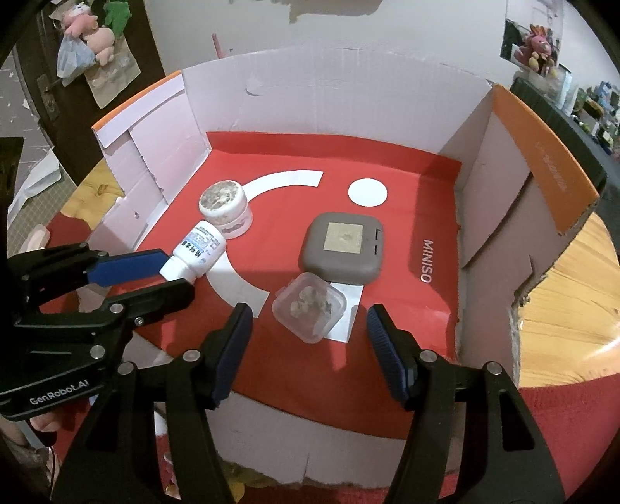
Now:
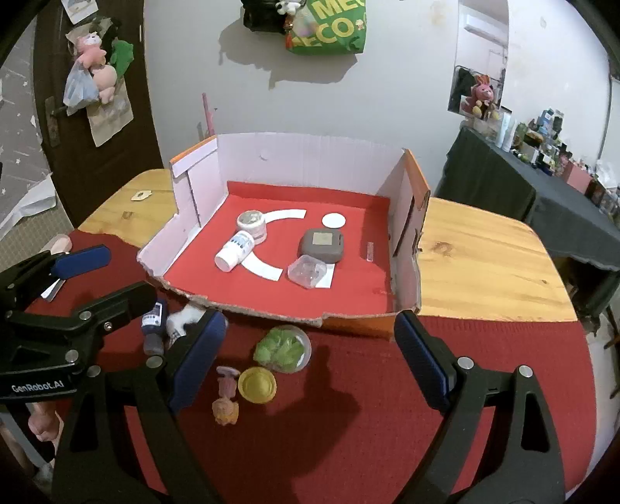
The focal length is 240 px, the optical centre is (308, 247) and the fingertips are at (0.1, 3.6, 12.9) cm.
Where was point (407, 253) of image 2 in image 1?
[499, 290]
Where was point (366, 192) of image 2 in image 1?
[423, 147]
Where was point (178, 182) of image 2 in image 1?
[115, 151]
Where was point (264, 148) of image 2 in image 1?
[252, 76]
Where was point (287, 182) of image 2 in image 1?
[294, 127]
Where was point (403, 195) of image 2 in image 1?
[488, 159]
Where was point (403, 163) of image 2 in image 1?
[490, 103]
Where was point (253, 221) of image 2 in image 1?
[222, 202]
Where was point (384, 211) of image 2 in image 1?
[451, 179]
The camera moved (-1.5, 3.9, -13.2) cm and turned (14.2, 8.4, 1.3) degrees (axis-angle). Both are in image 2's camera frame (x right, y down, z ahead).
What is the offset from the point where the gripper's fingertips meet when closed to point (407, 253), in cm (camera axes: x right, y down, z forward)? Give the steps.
Match in image 1: (499, 290)
Lens distortion: significant, but it mostly cancels in the depth
With the camera's turn undone = (499, 290) rotated by (-14.2, -8.4, -1.3) degrees = (460, 344)
Shift in y = 344 − 253 = 91 px
Pixels from centre = 344 − 247 = 97 px
Depth = (focal length × move down − pixels from centre × move ahead) ÷ shift = (240 × 3.9 − 97 × (-13.2)) ÷ 91 = (936 − (-1280.4)) ÷ 91 = 2216.4 ÷ 91 = 24.4 cm
Right of the camera ≈ 10.7 cm
Down from the camera ≈ 0.7 cm
From the fingertips = (right, down, depth) − fingertips = (10.7, 0.7, 24.4) − (0.1, 3.6, 12.9) = (10.6, -2.9, 11.5) cm
Is that point where the fingertips would close? no
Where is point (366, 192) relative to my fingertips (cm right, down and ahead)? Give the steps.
Match in image 1: (423, 147)
Lens distortion: too large to triangulate
Depth by eye ≈ 32.9 cm
Right of the camera ≈ 8.2 cm
Down from the camera ≈ -7.8 cm
From the fingertips = (right, down, depth) − fingertips = (8.2, -7.8, 32.9) − (0.1, 3.6, 12.9) = (8.1, -11.4, 20.0) cm
Is that point where the fingertips would close? no
